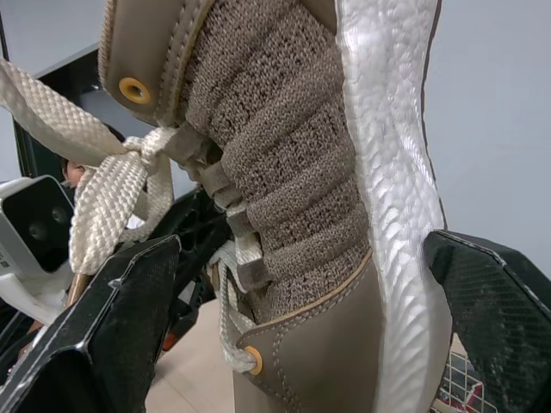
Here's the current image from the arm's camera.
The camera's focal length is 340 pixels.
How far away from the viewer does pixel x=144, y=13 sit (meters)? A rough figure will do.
0.08

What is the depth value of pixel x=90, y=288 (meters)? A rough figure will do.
0.07

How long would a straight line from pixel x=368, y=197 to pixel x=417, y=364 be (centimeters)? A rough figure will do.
5

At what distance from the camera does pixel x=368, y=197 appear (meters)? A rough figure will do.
0.10

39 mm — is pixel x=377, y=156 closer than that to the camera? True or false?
False.

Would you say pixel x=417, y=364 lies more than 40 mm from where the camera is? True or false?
True.

